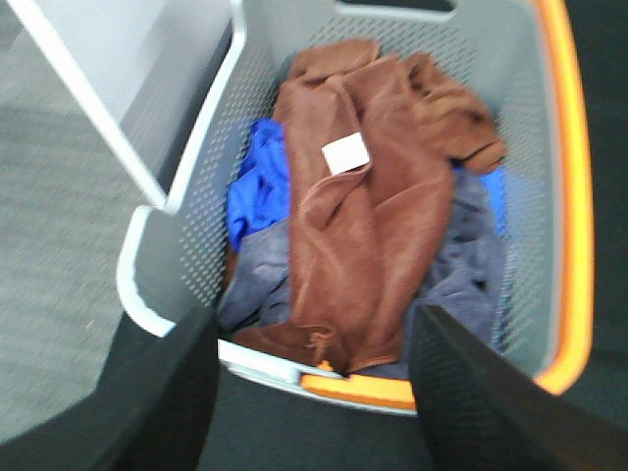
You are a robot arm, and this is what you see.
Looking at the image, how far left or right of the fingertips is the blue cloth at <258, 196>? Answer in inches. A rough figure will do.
Approximately 2in left.
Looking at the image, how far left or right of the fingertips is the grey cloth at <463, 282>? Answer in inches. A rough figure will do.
Approximately 5in right.
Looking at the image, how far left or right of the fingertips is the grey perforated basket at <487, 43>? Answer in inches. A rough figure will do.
Approximately 7in right.
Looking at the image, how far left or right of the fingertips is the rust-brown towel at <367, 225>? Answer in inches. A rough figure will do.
Approximately 2in right.
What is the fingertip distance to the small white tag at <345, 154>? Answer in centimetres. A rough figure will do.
30cm.
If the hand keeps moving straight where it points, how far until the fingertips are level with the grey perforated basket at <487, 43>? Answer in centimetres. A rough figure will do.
It's 40cm.
